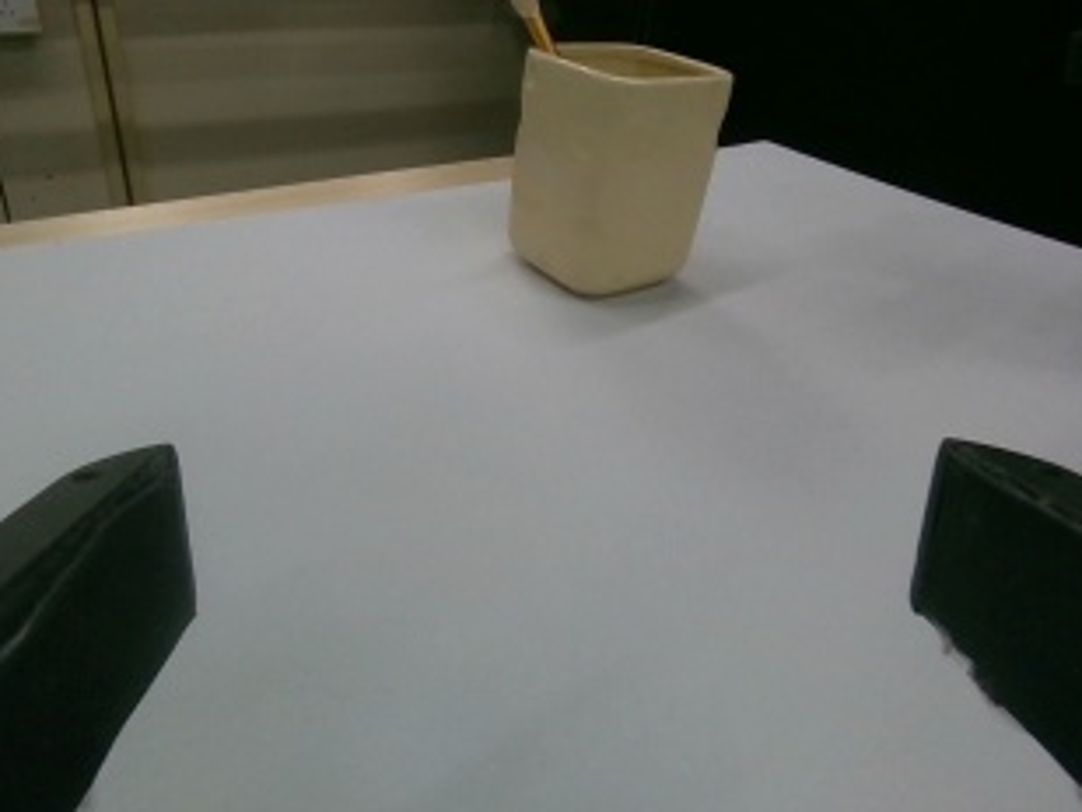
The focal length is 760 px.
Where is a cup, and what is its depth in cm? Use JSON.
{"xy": [621, 99], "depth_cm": 33.7}
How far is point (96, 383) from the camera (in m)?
0.30
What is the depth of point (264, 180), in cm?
158.5
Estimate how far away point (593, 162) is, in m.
0.36
